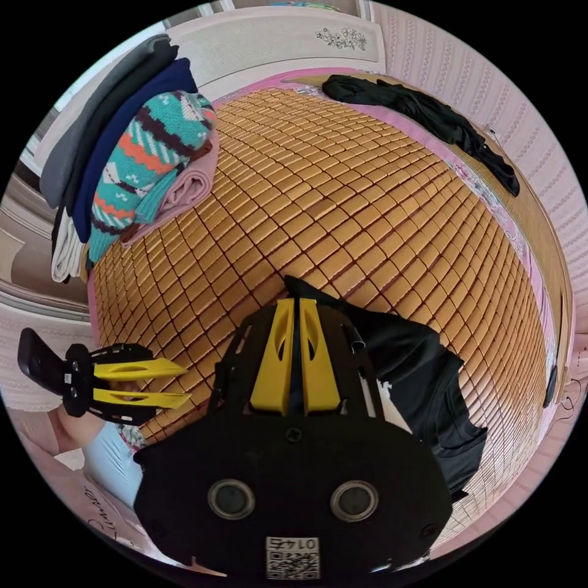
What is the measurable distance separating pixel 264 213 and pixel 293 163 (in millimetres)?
116

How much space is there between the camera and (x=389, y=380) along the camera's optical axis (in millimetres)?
162

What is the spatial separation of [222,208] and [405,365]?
32.8cm

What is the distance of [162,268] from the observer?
0.228 m

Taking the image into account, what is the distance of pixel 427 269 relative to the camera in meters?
0.183

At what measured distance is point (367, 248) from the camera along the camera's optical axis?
0.641 feet

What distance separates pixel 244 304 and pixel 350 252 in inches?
5.61

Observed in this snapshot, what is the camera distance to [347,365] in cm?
7.0

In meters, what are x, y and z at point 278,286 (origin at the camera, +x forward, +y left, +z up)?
(0.200, 0.017, 0.015)

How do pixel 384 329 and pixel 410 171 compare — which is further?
pixel 410 171

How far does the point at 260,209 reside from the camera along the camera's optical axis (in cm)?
22.2

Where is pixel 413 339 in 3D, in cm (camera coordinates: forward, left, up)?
(16.1, -13.6, -4.5)

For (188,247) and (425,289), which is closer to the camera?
(425,289)

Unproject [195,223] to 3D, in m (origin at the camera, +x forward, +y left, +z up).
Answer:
(0.235, 0.157, 0.122)

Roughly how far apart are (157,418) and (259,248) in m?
0.319

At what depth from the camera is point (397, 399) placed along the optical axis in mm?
162

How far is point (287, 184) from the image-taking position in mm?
226

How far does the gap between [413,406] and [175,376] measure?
1.049 ft

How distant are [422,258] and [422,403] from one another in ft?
0.616

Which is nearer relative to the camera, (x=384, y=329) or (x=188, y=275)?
(x=384, y=329)

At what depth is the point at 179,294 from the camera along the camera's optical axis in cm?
21.6
